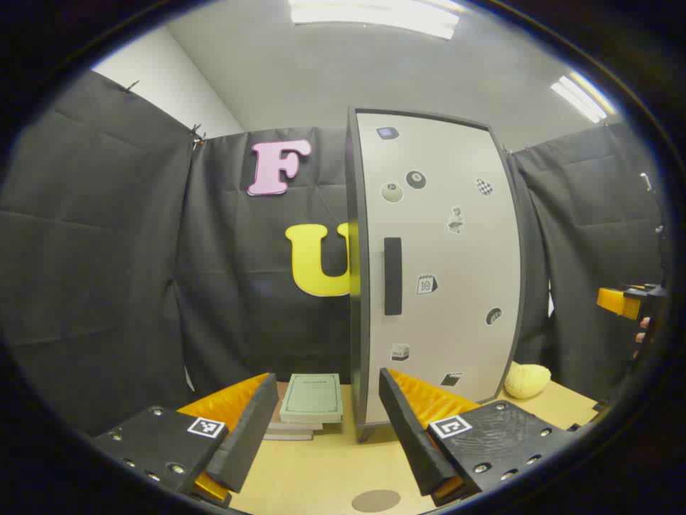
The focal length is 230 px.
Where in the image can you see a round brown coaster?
(376,501)

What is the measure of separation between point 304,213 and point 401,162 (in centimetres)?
59.4

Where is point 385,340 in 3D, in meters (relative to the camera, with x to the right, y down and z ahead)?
(0.087, 0.185, 0.421)

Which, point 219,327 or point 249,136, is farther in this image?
point 249,136

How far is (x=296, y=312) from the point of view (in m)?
0.884

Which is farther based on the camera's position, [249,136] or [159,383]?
[249,136]

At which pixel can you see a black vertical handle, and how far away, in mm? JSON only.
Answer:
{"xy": [392, 275], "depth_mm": 405}

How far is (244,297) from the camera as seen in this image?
872 millimetres

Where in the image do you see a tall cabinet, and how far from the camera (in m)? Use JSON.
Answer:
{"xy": [436, 214], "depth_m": 0.436}

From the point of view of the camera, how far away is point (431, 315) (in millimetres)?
425

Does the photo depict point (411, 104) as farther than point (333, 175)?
Yes

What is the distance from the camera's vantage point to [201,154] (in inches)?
36.42

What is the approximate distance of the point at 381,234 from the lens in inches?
16.93

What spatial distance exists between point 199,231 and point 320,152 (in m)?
0.719

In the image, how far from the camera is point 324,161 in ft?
3.332

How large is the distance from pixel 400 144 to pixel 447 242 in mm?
267

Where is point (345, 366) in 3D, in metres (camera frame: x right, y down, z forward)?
(0.018, 0.534, 0.884)

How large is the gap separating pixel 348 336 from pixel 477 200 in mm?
743

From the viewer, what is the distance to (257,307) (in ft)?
2.849

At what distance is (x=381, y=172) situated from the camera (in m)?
0.440
